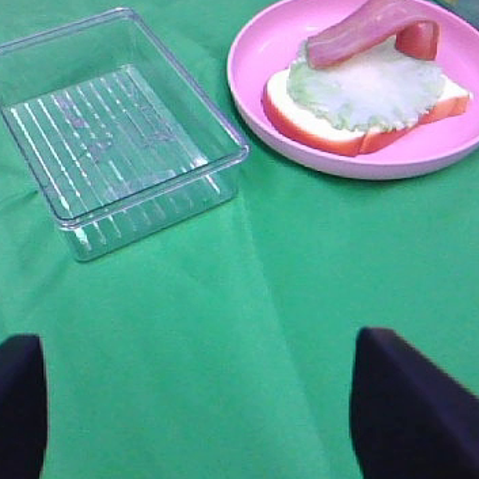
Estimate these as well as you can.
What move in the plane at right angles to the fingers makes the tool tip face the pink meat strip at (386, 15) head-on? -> 149 millimeters right, 24 millimeters up.
